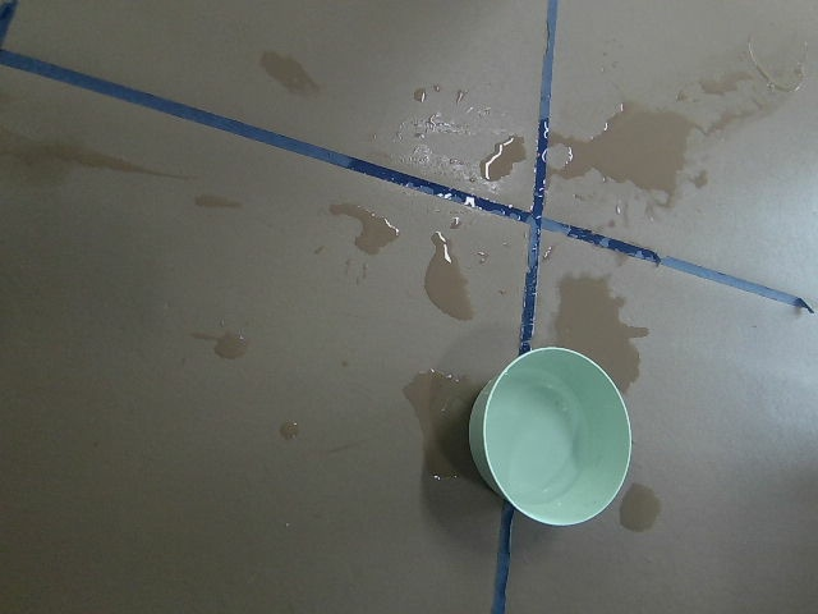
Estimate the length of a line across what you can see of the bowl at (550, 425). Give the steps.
True size ≈ 11.5 cm
Edge pixels: (496, 377), (614, 496)
Size in the image = √((614 - 496)² + (496 - 377)²) = 168 px
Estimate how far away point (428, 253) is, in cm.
44.9
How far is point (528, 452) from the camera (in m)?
0.44
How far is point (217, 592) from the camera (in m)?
0.35
